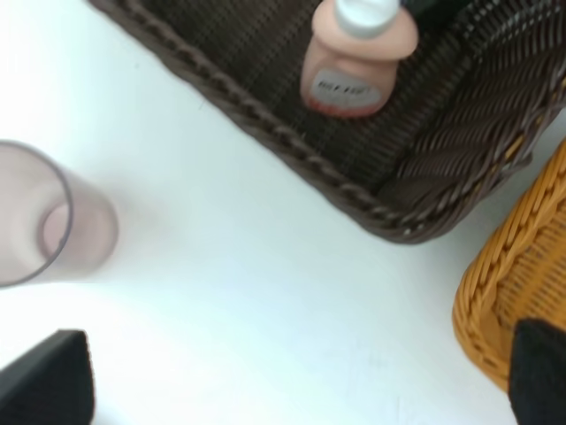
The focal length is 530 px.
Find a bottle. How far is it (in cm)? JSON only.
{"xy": [363, 37], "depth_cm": 25.0}
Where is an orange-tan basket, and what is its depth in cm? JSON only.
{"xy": [514, 282], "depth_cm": 34.0}
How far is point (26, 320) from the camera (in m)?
0.325
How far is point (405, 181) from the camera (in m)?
0.317
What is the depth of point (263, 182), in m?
0.343
